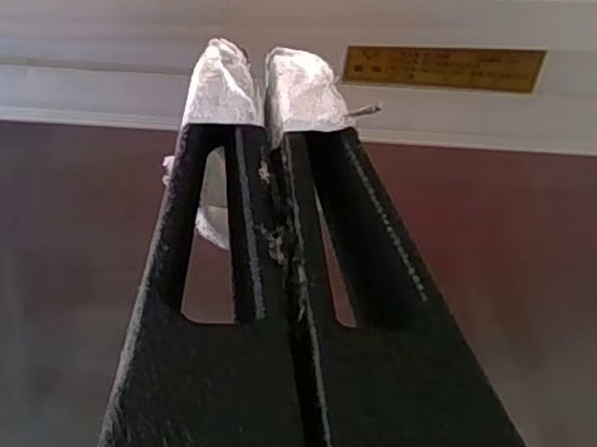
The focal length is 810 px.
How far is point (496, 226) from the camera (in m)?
0.393
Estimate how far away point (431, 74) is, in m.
0.365
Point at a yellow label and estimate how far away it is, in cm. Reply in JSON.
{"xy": [454, 68], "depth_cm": 36.2}
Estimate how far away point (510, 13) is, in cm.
34.6
